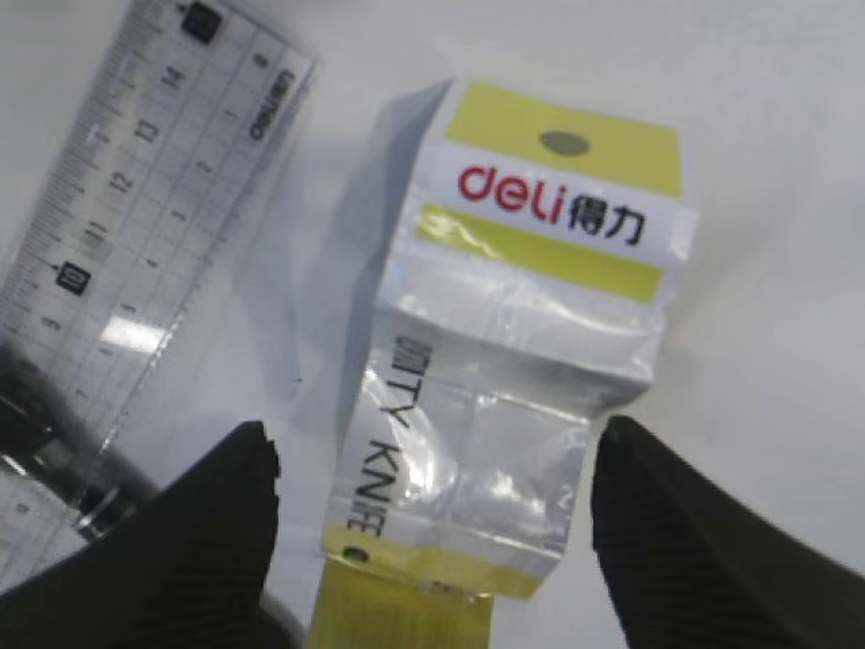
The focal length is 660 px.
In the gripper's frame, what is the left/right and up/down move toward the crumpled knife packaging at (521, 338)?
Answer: Right: 1.3 cm / up: 3.0 cm
